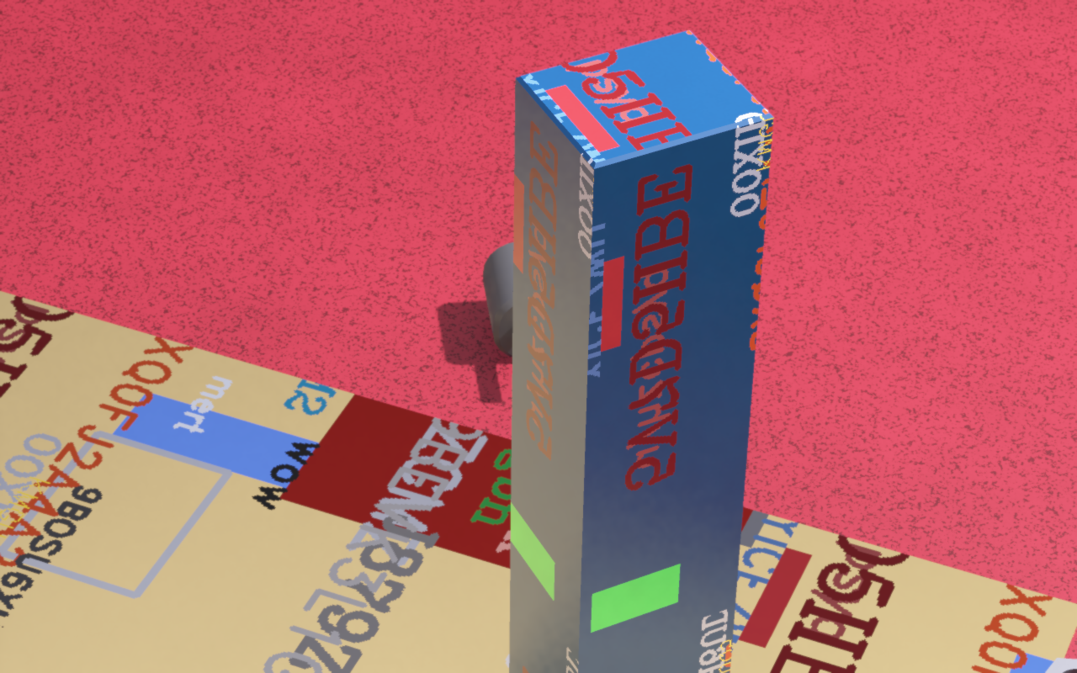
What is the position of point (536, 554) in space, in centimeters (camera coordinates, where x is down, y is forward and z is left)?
(5.1, 68.8, 0.0)

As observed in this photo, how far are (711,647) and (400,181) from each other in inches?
10.71

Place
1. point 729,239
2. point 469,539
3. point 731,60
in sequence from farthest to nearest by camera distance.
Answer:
point 731,60 > point 469,539 > point 729,239

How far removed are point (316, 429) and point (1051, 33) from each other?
0.317 metres

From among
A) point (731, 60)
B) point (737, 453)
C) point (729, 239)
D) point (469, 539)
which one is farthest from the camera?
point (731, 60)

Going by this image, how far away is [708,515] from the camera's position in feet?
2.207

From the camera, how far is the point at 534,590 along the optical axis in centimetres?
69.6

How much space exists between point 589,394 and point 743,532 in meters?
0.185

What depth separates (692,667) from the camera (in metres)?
0.703

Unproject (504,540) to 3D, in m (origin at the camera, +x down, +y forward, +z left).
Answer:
(0.056, 0.801, 0.009)

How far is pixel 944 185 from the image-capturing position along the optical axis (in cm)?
93.1

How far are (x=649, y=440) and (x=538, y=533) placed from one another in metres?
0.048

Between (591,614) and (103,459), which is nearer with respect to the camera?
(591,614)

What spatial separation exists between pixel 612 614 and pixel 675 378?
6.8 centimetres

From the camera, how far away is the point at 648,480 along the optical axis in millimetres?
656

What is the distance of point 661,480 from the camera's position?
0.658m

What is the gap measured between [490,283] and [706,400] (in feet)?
0.719

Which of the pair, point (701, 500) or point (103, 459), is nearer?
point (701, 500)

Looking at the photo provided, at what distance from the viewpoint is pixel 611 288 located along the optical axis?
0.614m

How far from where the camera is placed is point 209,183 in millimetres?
926

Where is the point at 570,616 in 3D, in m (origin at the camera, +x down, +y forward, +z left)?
(0.065, 0.679, -0.007)

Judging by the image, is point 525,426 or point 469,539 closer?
point 525,426

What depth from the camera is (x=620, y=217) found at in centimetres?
60.3
